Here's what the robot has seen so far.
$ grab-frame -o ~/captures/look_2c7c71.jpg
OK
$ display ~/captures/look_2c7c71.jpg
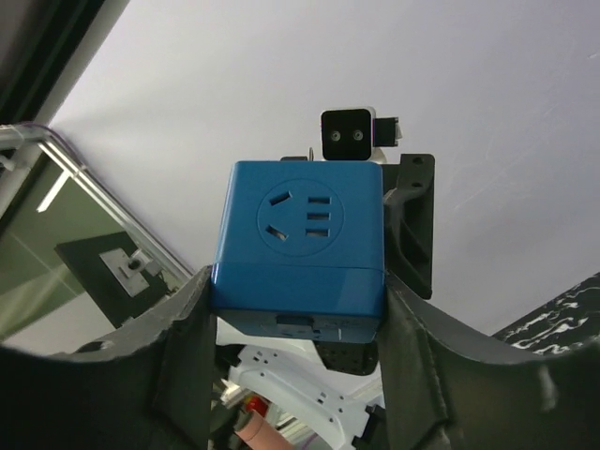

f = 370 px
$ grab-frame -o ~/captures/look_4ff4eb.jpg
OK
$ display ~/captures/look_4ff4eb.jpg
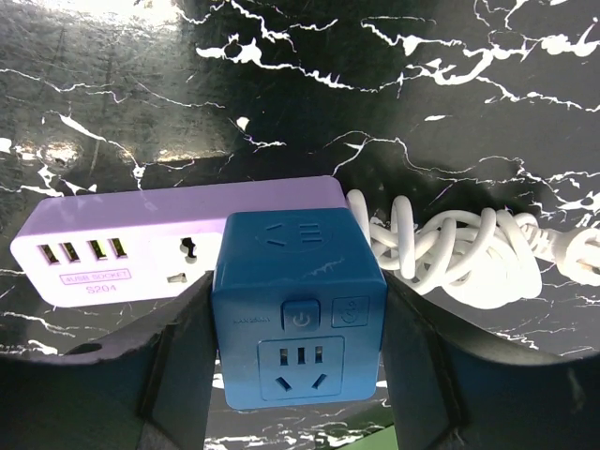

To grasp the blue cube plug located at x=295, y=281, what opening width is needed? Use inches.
2.2 inches.
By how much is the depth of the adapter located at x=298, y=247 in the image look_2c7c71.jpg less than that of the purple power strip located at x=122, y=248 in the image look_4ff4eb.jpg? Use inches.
2.0 inches.
